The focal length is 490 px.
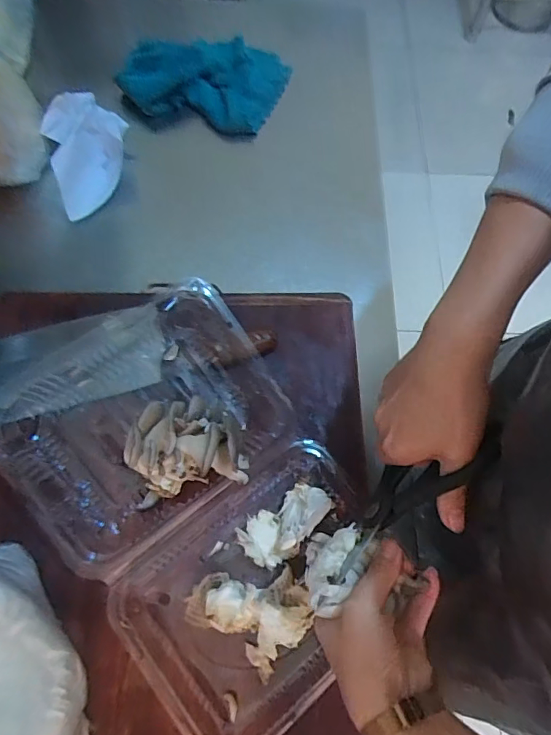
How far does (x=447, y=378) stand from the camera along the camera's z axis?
32.1 cm

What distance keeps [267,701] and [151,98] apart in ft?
2.25

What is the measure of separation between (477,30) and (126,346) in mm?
2018

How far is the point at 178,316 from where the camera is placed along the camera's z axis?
0.47 meters

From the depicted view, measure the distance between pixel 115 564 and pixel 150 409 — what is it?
12.8 cm

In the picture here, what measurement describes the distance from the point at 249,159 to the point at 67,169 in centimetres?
22.9

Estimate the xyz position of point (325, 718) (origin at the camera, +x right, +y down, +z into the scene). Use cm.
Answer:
(4.3, 29.9, 41.4)

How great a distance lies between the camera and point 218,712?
39.8 centimetres

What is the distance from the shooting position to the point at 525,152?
0.31 meters

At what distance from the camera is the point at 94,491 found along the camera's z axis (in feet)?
1.46

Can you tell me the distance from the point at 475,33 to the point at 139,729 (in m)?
2.25

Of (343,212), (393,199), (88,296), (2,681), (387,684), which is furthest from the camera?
(393,199)

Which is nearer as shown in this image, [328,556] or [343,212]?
[328,556]

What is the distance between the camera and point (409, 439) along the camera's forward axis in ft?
1.11

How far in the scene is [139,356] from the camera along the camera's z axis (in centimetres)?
46.7

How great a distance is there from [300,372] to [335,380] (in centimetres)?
3.7

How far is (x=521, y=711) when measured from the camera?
327 mm

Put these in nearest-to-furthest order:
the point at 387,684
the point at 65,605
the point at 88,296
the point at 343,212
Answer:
the point at 387,684
the point at 65,605
the point at 88,296
the point at 343,212

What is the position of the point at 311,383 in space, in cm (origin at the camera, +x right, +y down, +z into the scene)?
(3.7, 1.7, 50.6)

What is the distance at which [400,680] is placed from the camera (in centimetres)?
28.9

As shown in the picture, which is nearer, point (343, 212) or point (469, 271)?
point (469, 271)

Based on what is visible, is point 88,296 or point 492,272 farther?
point 88,296

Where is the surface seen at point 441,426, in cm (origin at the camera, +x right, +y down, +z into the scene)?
(11.1, 3.9, 32.4)
